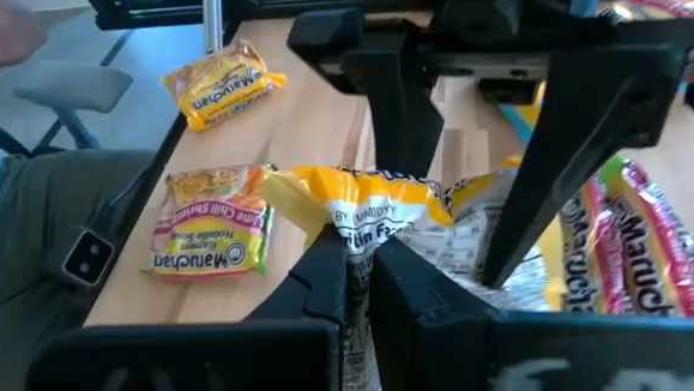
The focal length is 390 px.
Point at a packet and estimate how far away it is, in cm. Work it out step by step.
Location: (216, 86)
Edge pixels: (178, 106), (264, 63)
Size in the image = sqrt((264 - 178)**2 + (106 - 63)**2) = 96 px
Real size ~ 12.1 cm
Distance = focal length * real size / size in the image = 390 * 12.1 / 96 = 49.2 cm
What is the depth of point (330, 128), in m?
0.45
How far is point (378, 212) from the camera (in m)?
0.10
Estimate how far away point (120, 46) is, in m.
2.28
